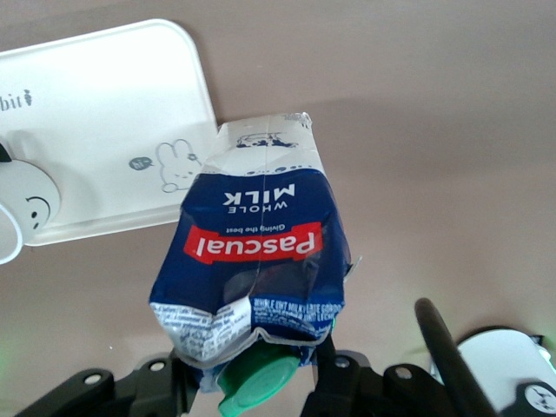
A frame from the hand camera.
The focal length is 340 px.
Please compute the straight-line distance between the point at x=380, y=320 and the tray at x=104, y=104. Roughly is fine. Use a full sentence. distance from the point at x=380, y=320 to the tray at x=104, y=104 is roughly 49 centimetres
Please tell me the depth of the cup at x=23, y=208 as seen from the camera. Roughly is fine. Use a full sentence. The camera is separated from the cup at x=23, y=208 by 35 centimetres.
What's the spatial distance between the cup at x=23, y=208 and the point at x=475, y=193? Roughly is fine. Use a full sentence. Measured in 3D, the distance from the cup at x=23, y=208 to the point at x=475, y=193 is 53 centimetres.
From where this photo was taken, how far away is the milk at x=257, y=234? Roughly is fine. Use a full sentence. The camera's distance to the milk at x=257, y=234 comes out to 13 centimetres.
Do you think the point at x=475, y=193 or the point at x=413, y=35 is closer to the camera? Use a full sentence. In the depth comparison of the point at x=475, y=193 and the point at x=413, y=35, the closer one is the point at x=413, y=35.
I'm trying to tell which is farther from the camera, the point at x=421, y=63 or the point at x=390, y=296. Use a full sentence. Looking at the point at x=421, y=63 and the point at x=390, y=296, the one further back is the point at x=390, y=296.
